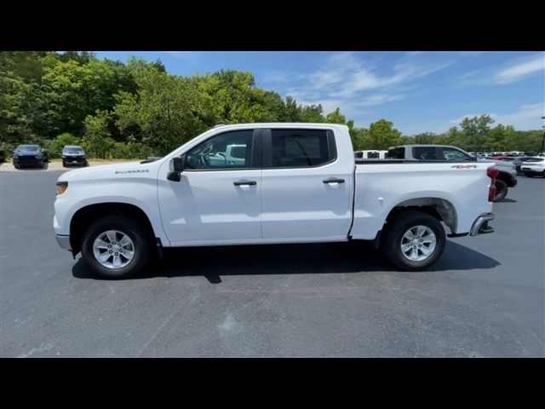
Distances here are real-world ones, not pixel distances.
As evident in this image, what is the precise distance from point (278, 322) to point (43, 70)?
46208mm

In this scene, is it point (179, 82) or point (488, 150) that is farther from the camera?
point (488, 150)

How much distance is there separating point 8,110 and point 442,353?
4325 cm

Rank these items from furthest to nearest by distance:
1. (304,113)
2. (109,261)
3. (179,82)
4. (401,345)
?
(304,113) > (179,82) > (109,261) > (401,345)

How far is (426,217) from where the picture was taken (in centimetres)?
397

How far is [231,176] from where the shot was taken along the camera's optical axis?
11.9 feet

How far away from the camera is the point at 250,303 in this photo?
3.19 meters

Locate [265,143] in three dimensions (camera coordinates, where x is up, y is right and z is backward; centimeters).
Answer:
(80, -10, -377)

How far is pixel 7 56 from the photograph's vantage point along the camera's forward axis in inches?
1292

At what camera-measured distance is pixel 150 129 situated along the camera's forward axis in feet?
95.8

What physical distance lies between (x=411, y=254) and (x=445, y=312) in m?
1.08

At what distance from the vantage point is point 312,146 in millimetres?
3859

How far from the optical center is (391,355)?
94.9 inches

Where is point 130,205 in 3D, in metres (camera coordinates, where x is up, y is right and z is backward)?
(-0.02, -1.85, -3.73)

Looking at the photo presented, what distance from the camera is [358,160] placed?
14.8 feet

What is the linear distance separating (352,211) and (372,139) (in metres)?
46.4

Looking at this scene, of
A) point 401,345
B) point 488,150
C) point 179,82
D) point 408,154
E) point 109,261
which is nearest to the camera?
point 401,345

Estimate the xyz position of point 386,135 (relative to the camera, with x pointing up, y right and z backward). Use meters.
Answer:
(11.05, 18.10, -45.41)

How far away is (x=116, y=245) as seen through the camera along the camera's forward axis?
12.2 feet

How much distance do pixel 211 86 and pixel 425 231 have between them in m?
41.6

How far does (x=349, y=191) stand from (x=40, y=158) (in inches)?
997

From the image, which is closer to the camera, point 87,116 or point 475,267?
point 475,267
